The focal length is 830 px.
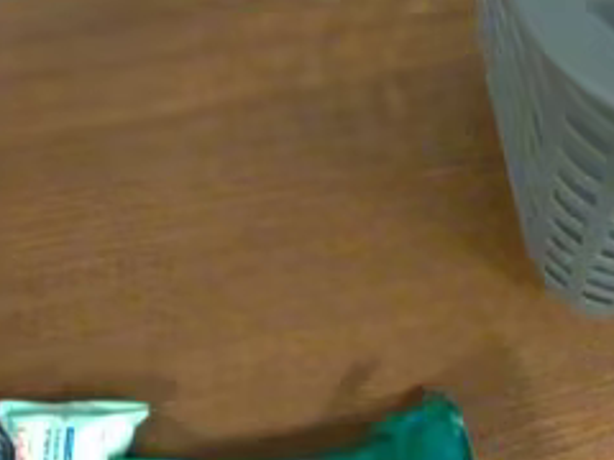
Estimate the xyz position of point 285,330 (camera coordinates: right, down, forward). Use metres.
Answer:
(-0.013, 0.062, 0.502)

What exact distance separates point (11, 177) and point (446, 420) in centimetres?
34.3

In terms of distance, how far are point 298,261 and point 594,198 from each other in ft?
0.76

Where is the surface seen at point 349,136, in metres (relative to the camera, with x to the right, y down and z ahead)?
(0.029, -0.060, 0.557)

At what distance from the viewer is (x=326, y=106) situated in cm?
57.0

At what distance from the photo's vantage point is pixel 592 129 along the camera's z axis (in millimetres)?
278

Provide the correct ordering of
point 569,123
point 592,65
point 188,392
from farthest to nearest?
point 188,392
point 569,123
point 592,65

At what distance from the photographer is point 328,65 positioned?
0.58 metres

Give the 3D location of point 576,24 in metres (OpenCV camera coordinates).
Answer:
(0.076, -0.058, 0.237)

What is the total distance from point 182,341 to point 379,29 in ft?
0.84

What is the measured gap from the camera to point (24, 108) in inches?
23.66

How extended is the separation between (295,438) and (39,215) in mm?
230

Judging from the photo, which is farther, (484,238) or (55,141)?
(55,141)

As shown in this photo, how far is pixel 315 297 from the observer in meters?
0.51

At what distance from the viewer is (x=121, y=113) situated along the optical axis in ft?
1.93

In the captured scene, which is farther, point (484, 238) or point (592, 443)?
point (484, 238)

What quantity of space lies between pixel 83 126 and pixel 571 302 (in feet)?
1.14

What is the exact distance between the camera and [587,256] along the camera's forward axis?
38.2 cm

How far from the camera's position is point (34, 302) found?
531 millimetres

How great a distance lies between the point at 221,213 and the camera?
0.54 metres

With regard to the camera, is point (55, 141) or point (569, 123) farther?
point (55, 141)

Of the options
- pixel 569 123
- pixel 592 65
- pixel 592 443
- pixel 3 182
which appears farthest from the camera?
pixel 3 182

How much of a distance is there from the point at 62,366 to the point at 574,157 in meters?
0.33
